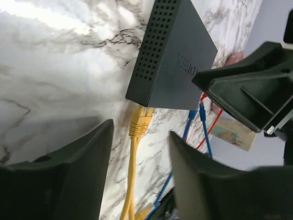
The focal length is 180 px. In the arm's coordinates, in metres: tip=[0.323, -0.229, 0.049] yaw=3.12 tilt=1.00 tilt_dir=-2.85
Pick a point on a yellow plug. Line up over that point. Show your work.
Yellow plug: at (141, 120)
Where the gripper would land: (113, 122)
Error right in the picture ≈ 0.021 m
Error up in the picture ≈ -0.004 m
Picture right, in the arm's axes = (cos(yaw), sin(yaw)) = (cos(3.12), sin(3.12)) = (-1.000, 0.022)
Picture up, in the arm's axes = (-sin(yaw), cos(yaw)) = (-0.022, -1.000)
Move = error right × picture right + error up × picture up = 0.021 × (-1.000, 0.022) + (-0.004) × (-0.022, -1.000) = (-0.021, 0.004) m
Goal = tip + move = (0.323, -0.229) + (-0.021, 0.004) = (0.302, -0.225) m
Length of the move = √((-0.021)² + 0.004²) = 0.021 m
Lined up before the move (within 0.02 m)? 0.021 ≥ 0.02, so no
